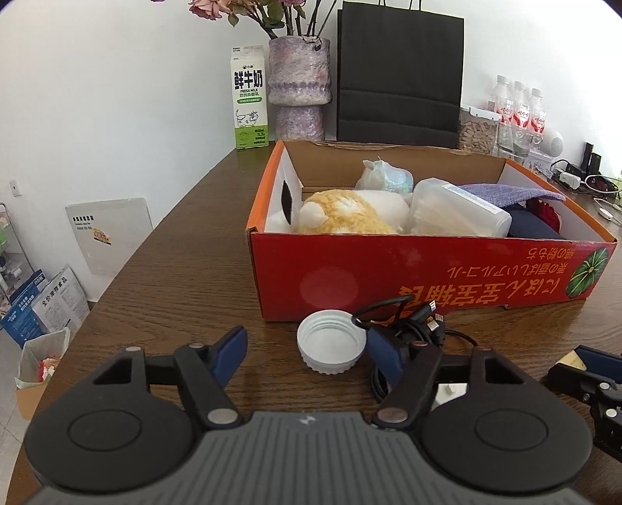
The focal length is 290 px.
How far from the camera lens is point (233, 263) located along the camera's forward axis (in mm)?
260

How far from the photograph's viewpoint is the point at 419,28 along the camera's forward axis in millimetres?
417

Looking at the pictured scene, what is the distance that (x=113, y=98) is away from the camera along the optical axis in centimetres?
61.1

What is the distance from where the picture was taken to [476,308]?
204 mm

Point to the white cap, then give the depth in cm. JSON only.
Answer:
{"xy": [331, 342], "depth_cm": 17.0}

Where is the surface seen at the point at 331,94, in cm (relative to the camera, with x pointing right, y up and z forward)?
(5.2, 37.3, 57.7)

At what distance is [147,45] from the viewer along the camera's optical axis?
527 mm

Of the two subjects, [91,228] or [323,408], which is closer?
[323,408]

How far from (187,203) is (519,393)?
1.321 feet

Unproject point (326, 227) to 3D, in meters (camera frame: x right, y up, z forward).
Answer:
(0.013, 0.024, 0.211)

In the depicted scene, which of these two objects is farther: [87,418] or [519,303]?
[519,303]

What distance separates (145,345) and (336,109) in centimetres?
60.3

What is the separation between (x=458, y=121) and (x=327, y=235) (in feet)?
1.888

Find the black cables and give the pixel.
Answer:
(412,330)

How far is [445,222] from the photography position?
22.1cm

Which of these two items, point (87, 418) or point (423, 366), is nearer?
point (87, 418)

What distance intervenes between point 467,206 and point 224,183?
1.143 feet

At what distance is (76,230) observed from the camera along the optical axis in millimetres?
894

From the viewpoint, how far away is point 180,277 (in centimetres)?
24.5

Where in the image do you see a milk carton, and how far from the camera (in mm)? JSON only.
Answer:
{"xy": [249, 107], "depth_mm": 556}
